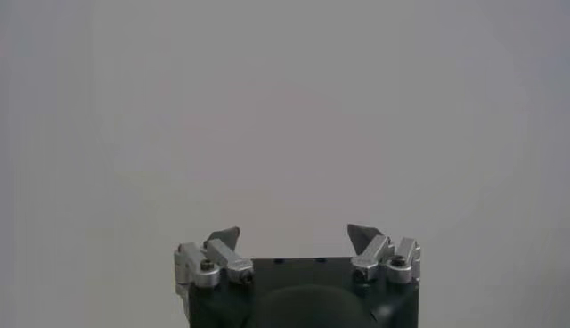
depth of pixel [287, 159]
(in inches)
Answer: 18.4 inches.
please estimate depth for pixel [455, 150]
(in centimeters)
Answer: 45.4 centimeters.
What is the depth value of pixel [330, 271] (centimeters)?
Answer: 15.9 centimeters.
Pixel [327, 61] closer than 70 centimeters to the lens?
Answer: Yep.
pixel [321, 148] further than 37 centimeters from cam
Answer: Yep.
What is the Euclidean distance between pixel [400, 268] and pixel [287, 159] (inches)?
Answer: 12.9 inches.
